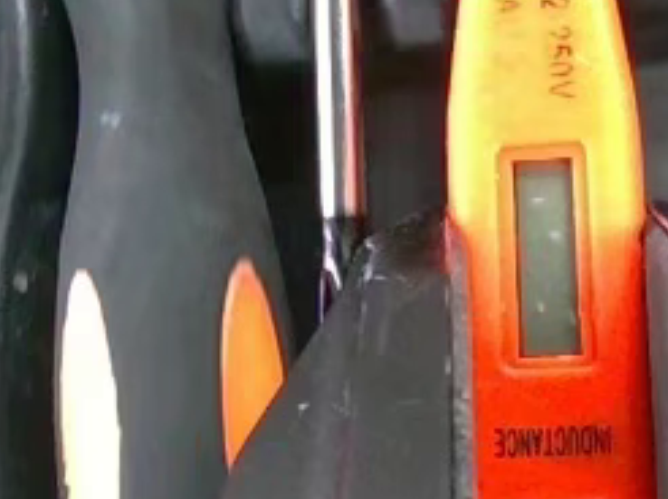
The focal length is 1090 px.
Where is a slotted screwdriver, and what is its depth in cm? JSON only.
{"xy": [150, 348], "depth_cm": 10.3}
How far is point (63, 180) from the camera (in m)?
0.116
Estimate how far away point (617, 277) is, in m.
0.094
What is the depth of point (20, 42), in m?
0.115
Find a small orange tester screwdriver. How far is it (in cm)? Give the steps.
Position in the image: (544, 74)
Edges: (449, 226), (644, 217)
Span in the image = sqrt((644 - 449)^2 + (226 - 217)^2) = 195 px
Actual span: about 1.7 cm
Distance = focal length * actual span / span in the image = 1090 * 1.7 / 195 = 9.5 cm
